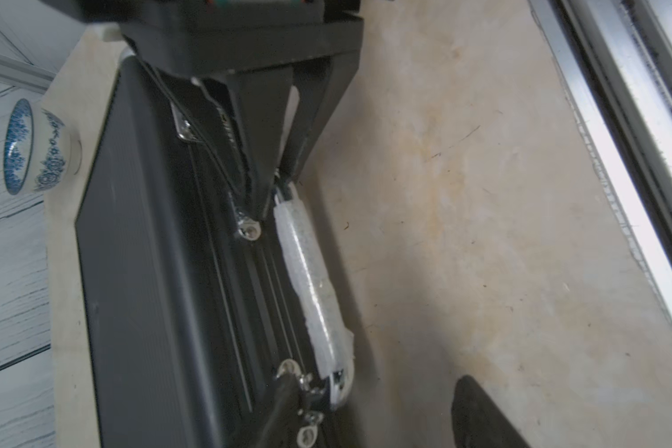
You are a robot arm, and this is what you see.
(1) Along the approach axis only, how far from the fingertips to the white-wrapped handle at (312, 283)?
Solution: approximately 4.2 cm
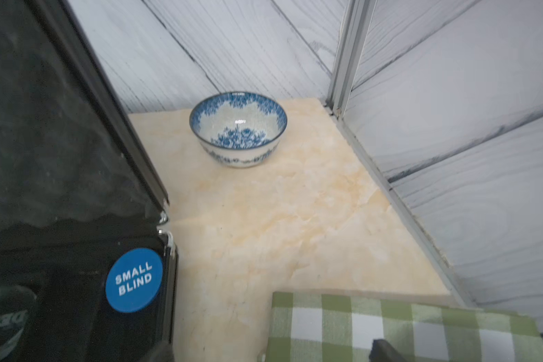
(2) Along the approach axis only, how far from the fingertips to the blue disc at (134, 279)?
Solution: approximately 7.9 cm
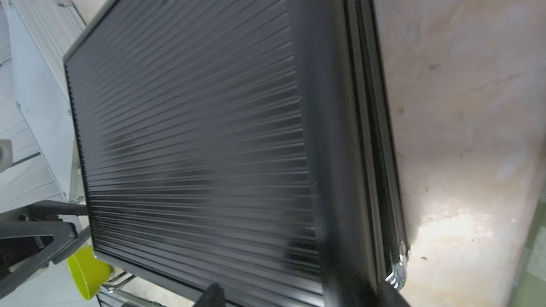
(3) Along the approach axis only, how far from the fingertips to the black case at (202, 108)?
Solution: approximately 5.9 cm
